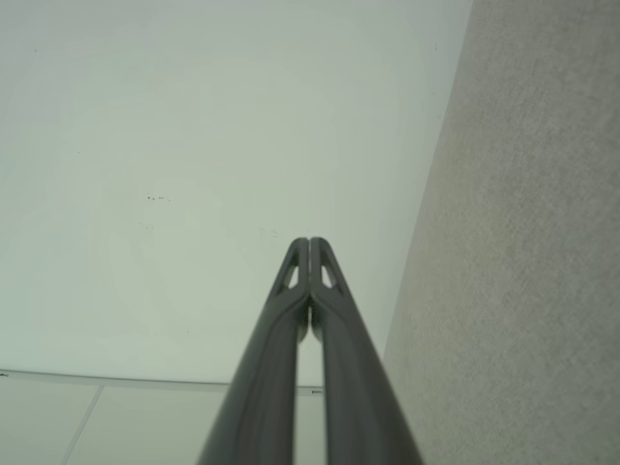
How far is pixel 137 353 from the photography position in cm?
86.6

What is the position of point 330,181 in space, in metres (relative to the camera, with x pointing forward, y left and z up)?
(0.628, -0.041, 0.102)

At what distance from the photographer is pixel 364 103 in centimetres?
53.9

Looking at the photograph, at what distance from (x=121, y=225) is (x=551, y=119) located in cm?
72.8

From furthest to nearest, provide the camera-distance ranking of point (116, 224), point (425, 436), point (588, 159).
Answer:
point (116, 224) > point (425, 436) > point (588, 159)

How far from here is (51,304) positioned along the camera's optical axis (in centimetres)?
77.1

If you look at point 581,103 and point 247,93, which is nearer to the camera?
point 581,103

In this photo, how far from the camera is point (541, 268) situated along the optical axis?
18.3cm

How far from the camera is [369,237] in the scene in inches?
27.78

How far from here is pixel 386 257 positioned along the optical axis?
73.8 cm

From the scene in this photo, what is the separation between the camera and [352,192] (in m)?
0.639

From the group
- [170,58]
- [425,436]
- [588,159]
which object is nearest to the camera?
[588,159]

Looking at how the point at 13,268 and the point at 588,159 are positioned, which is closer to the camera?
the point at 588,159

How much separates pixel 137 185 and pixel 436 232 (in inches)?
22.16

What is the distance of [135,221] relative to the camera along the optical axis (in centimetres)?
66.0

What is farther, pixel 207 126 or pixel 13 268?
pixel 13 268

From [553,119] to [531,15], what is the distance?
0.248 feet

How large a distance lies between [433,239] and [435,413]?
187 mm

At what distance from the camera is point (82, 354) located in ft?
2.856

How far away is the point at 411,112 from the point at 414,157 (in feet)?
0.273

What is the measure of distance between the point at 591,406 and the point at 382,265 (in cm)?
60.6

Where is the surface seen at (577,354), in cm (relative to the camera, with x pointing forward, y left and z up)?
(15.8, -13.7, -6.3)

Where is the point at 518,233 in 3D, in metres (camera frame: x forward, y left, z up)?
(0.205, -0.136, 0.000)
